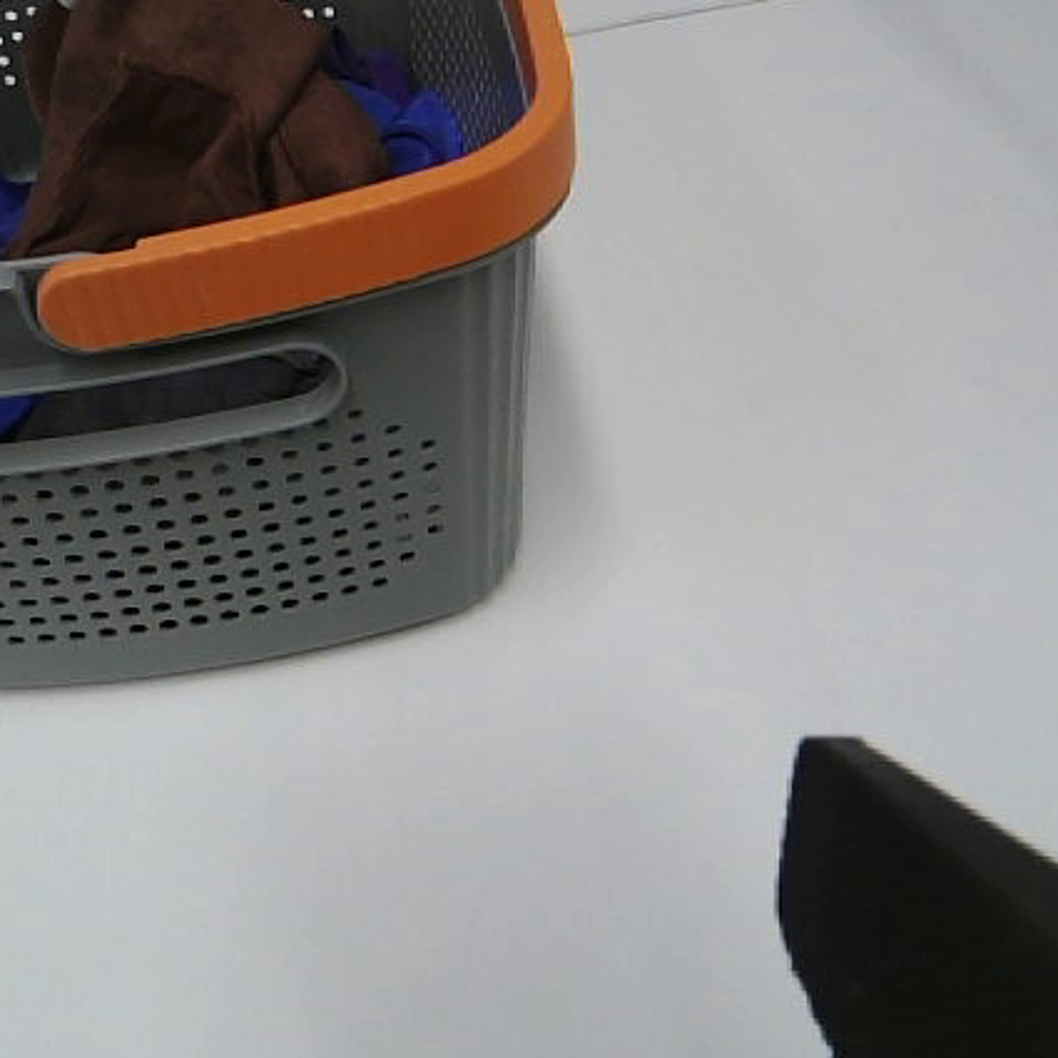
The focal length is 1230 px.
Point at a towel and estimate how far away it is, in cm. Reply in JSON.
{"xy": [182, 100], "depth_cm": 48.3}
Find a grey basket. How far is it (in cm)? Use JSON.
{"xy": [197, 533], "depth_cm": 37.5}
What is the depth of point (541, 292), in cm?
56.5
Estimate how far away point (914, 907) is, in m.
0.096
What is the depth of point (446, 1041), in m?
0.349
